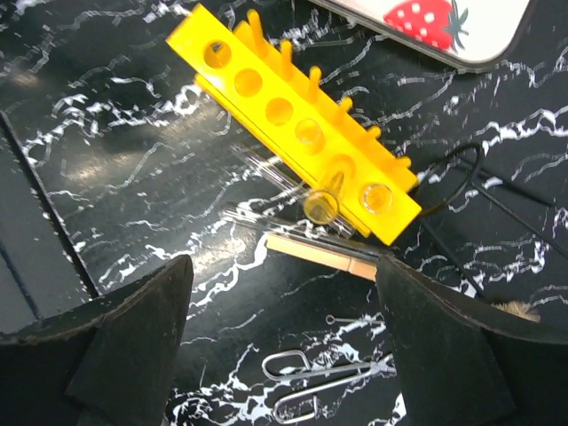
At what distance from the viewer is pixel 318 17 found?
0.346 metres

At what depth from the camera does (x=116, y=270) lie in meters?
0.362

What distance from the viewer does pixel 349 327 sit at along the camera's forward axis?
0.362 m

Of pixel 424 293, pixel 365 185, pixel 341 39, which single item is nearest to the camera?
pixel 424 293

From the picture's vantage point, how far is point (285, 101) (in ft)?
0.858

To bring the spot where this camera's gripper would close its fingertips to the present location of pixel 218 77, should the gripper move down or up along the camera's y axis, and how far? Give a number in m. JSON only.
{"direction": "up", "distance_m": 0.124}

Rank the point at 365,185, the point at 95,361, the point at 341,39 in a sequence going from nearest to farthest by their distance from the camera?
1. the point at 95,361
2. the point at 365,185
3. the point at 341,39

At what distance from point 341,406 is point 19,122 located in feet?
1.473

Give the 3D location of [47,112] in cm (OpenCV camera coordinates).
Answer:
(-24.7, -10.7, 35.3)

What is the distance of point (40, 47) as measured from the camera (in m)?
0.350

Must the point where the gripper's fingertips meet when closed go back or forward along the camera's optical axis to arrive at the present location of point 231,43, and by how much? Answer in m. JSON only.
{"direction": "forward", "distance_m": 0.109}

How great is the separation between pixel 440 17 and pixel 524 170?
0.580ft

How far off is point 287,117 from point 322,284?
178 millimetres

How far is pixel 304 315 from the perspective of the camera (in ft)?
1.189

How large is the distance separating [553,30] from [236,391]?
1.615 feet

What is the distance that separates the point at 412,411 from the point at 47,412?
0.317 feet

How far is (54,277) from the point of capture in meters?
0.360

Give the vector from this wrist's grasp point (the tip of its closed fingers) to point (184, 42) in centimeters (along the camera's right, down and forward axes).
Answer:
(-7.6, -15.0, 11.0)

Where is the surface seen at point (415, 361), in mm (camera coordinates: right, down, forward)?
(38, 43, 103)

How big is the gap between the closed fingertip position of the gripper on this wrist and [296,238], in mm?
208

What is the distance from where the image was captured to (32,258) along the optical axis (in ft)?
1.179

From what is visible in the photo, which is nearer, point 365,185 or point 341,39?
point 365,185

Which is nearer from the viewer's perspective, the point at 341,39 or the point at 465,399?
the point at 465,399

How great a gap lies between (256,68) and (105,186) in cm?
20.8

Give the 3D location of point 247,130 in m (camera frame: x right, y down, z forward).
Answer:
(-0.041, -0.088, 0.352)

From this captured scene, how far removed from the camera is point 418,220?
0.356m

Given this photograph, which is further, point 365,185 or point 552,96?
point 552,96
